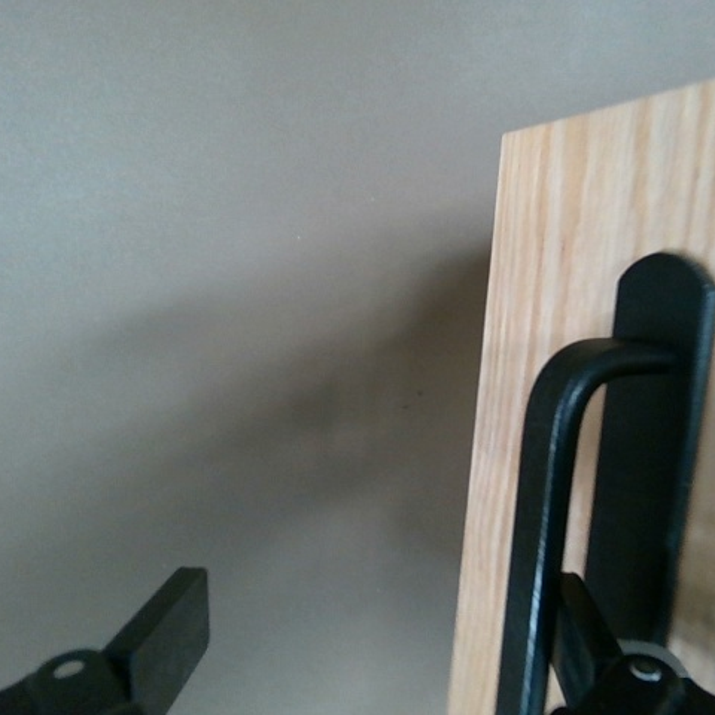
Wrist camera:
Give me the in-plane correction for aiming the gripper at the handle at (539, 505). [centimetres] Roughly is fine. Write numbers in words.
Four centimetres right, three centimetres up

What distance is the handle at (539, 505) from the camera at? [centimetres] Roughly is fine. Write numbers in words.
Thirteen centimetres

